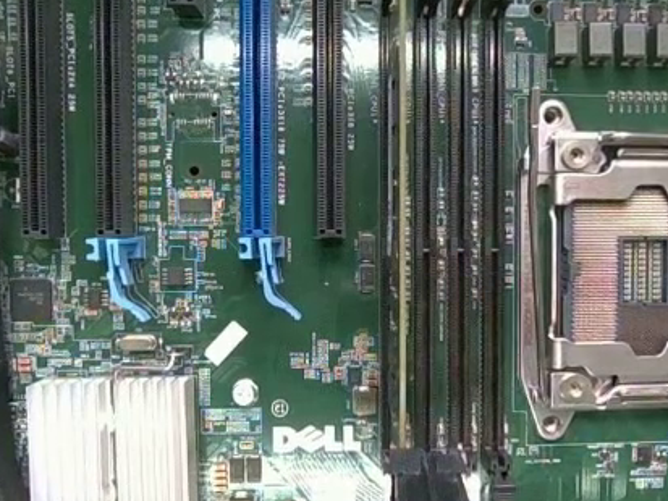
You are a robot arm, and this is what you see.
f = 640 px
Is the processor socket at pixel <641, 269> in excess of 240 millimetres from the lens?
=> No.
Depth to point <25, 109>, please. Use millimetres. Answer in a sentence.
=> Point <25, 109> appears at a camera distance of 186 millimetres.
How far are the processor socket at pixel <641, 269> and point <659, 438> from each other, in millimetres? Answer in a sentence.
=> The processor socket at pixel <641, 269> and point <659, 438> are 54 millimetres apart.
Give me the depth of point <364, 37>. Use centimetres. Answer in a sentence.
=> From where the picture was taken, point <364, 37> is about 18.9 centimetres away.
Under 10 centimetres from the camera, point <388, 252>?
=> No.
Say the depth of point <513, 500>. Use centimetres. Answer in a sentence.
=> Relative to the camera, point <513, 500> sits at a depth of 18.7 centimetres.
